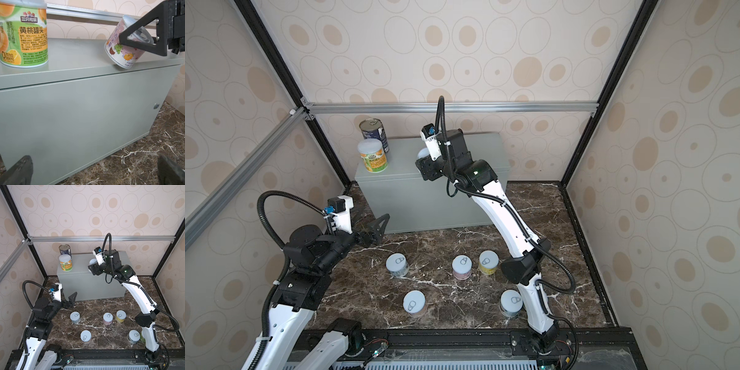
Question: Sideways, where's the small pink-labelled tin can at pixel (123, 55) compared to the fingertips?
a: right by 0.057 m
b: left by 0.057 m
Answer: a

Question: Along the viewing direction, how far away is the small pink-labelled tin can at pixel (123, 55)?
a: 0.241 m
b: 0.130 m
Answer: a

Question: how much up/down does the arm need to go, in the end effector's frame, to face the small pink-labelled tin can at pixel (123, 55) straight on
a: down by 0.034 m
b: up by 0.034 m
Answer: b

